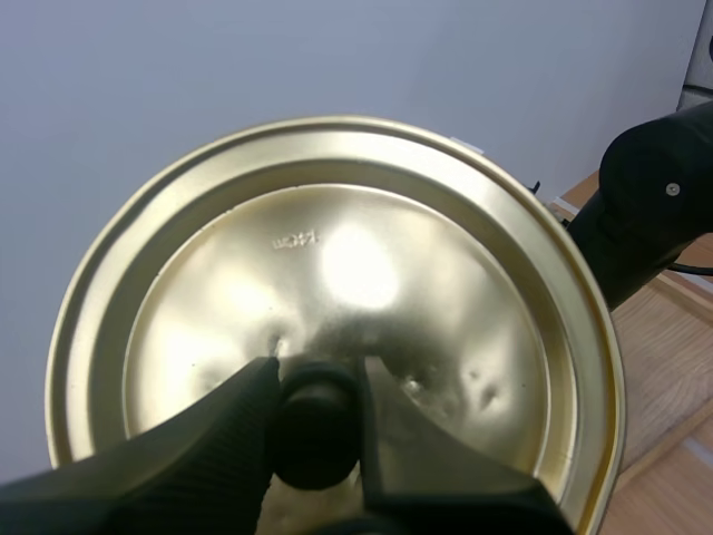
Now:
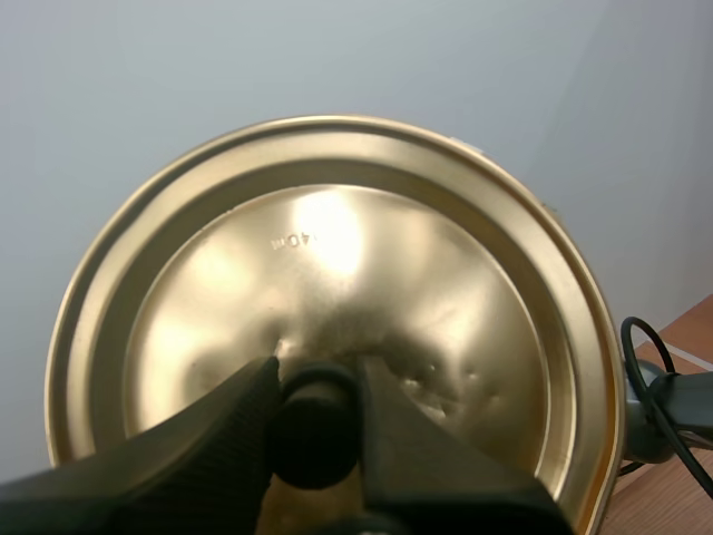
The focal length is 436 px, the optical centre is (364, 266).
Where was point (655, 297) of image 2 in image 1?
[570, 156]
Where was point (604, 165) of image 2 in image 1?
out of view
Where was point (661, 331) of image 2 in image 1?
[566, 193]
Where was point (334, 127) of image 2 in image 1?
moved
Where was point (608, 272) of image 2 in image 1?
[532, 125]
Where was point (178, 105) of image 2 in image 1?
out of view
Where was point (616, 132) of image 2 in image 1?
out of view
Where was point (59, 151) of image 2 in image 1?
out of view
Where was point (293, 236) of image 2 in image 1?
moved
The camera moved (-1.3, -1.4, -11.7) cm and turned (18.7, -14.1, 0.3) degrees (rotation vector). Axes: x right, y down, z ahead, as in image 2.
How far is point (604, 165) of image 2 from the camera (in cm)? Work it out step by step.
Same point in image 1: out of view, so can't triangulate
Depth ≈ 54.2 cm
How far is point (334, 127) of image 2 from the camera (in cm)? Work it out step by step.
Same point in image 1: it moved, so can't triangulate
Depth ≈ 12.7 cm
